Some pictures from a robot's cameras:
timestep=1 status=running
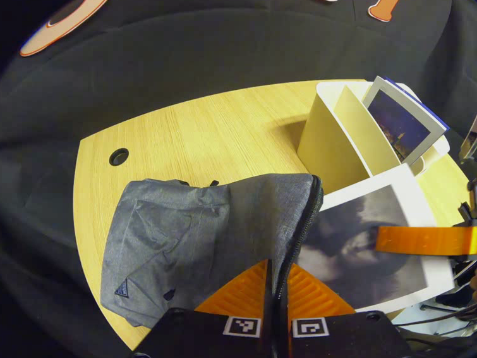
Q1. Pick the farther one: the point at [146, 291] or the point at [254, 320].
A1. the point at [146, 291]

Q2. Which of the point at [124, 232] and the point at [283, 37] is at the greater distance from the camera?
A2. the point at [283, 37]

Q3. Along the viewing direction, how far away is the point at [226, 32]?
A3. around 36.6 cm

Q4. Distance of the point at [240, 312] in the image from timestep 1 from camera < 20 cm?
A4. yes

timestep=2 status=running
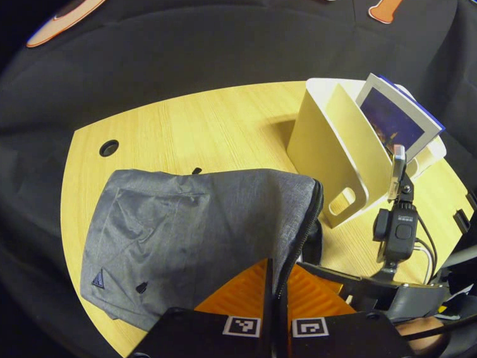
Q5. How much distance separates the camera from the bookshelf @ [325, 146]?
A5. around 29.7 cm

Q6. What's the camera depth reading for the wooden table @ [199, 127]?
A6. around 47.3 cm

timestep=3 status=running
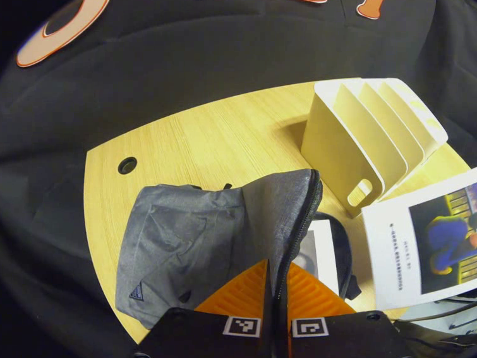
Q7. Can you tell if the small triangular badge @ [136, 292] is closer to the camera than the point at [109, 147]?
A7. yes

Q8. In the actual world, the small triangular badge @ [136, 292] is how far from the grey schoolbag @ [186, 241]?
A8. around 13.7 cm

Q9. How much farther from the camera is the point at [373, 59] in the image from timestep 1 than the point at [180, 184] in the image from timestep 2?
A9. 17.5 cm

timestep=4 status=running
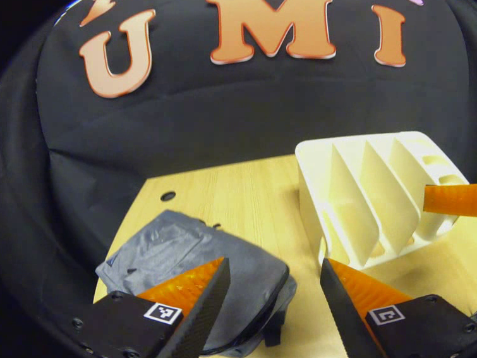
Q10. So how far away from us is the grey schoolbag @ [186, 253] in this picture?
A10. around 35.9 cm

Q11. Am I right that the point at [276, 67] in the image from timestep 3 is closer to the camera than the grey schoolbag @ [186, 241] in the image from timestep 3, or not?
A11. no

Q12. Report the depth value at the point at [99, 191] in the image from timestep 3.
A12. around 42.8 cm

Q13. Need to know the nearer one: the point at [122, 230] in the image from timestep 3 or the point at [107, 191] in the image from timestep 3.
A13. the point at [122, 230] in the image from timestep 3

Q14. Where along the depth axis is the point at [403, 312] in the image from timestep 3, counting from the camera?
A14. around 20.6 cm

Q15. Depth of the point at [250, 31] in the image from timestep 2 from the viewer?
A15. around 38.6 cm

